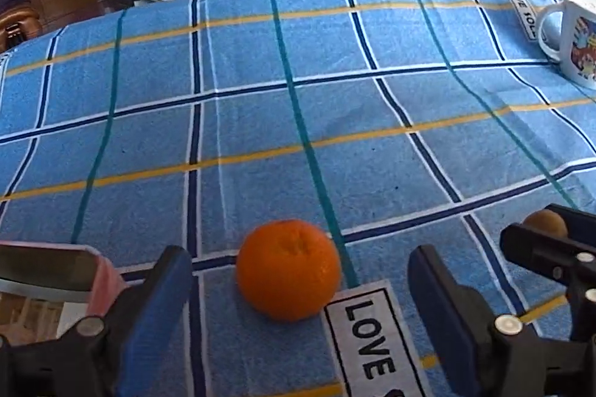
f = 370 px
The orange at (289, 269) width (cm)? My estimate is 4.5 cm.
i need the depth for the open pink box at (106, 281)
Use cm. 12.9 cm, roughly.
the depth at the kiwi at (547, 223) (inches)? Approximately 5.7 in.
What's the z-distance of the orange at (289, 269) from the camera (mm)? Its depth is about 147 mm.
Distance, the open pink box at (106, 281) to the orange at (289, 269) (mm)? Approximately 76 mm.
